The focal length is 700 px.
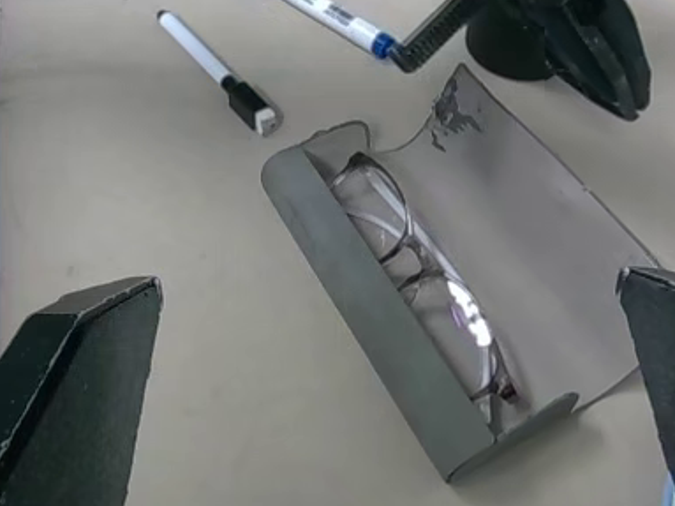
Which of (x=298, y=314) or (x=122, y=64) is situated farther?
(x=122, y=64)

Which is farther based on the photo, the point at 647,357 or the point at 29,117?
the point at 29,117

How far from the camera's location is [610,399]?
273 mm

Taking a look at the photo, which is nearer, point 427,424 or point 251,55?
point 427,424

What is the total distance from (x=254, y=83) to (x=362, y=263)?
5.02 inches

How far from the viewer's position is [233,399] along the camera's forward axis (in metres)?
0.260

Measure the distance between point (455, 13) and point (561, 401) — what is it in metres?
0.151

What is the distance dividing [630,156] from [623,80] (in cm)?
8.4

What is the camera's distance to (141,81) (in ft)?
1.162

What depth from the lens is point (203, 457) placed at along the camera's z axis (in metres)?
0.248

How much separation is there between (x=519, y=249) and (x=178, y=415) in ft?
0.510

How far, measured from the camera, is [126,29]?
0.377 meters

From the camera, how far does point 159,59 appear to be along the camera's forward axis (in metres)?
0.365

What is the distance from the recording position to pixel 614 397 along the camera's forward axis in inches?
10.76

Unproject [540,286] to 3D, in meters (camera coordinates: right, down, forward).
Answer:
(0.084, 0.014, 0.292)

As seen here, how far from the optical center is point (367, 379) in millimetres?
266

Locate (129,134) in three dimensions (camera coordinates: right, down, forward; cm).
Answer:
(-10.2, -5.8, 33.3)

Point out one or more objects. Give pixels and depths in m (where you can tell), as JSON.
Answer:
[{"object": "glasses", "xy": [436, 284]}, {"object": "black marker", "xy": [208, 69], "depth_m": 0.356}, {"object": "case", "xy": [462, 311], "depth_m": 0.282}]
